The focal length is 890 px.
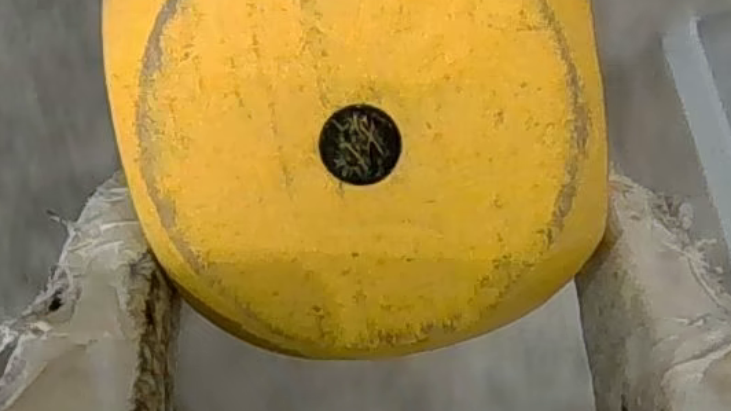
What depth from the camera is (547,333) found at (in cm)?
52.2

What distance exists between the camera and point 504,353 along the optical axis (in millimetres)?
525

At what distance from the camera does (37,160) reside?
511 mm

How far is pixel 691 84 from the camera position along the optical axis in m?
0.50

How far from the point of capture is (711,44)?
50.3 cm

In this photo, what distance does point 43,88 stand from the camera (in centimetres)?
50.6

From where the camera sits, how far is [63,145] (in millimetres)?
510

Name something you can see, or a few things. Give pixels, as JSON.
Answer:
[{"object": "clear box", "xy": [713, 105]}, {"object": "yellow die", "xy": [356, 95]}]

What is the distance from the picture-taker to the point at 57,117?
50.8 cm
